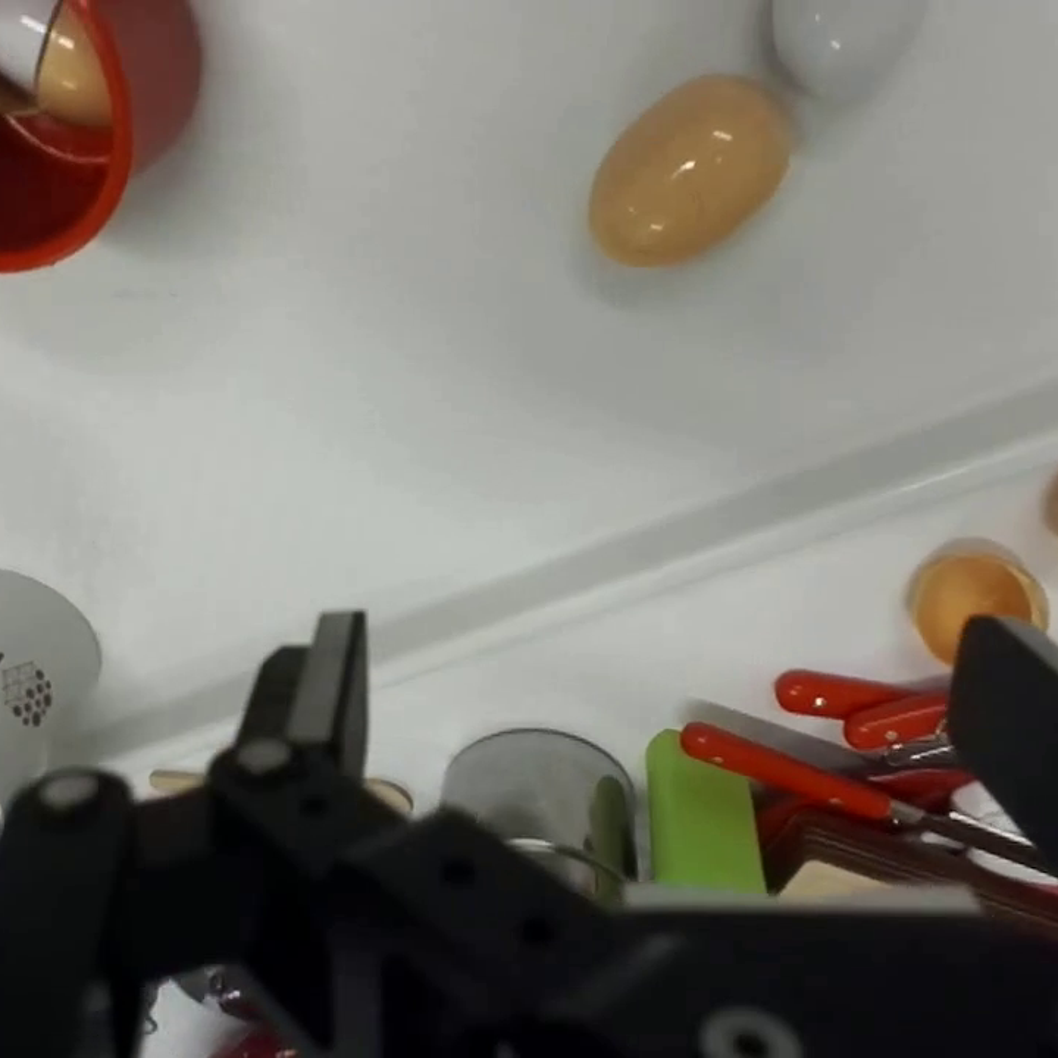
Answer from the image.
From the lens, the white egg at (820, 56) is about 29.3 cm away.
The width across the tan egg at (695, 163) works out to 4.3 cm.
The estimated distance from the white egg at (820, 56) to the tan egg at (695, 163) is 4.2 cm.
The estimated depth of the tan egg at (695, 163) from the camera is 30.7 cm.
